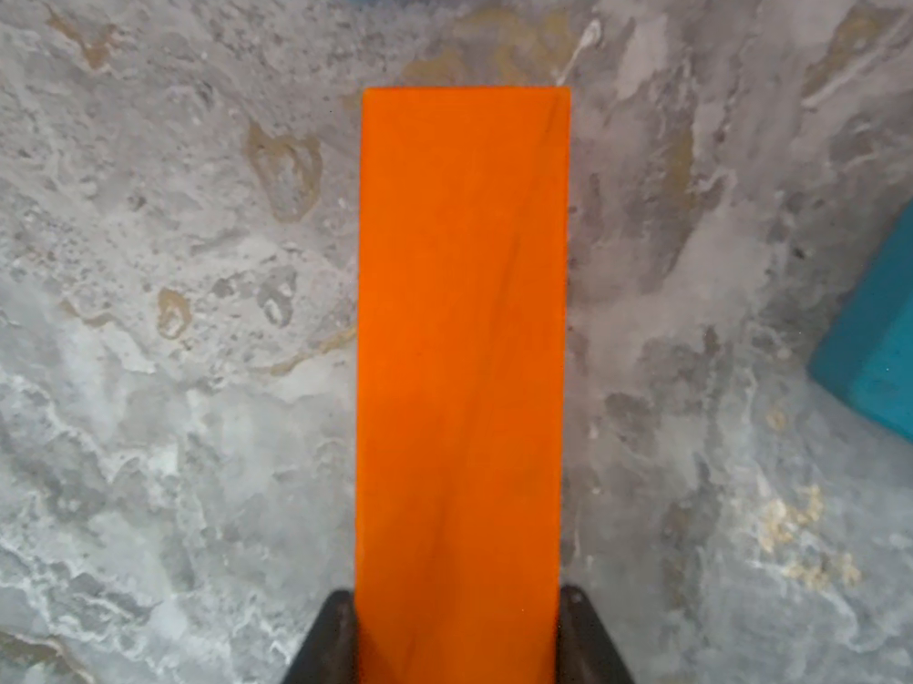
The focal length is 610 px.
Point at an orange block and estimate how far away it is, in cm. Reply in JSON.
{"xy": [490, 548], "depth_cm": 8.3}
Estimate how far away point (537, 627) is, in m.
0.083
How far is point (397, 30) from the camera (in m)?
0.099
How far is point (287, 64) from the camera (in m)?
0.103
